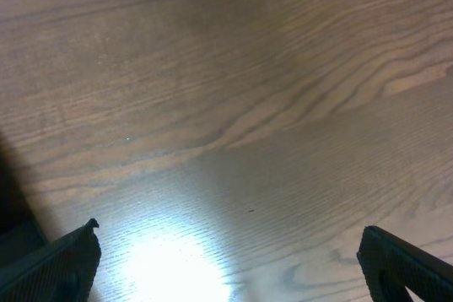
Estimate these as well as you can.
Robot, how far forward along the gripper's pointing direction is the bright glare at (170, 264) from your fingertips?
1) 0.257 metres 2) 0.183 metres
2
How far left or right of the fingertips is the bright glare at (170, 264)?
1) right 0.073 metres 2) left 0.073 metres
2
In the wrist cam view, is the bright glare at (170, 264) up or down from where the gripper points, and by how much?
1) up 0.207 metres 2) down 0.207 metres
2
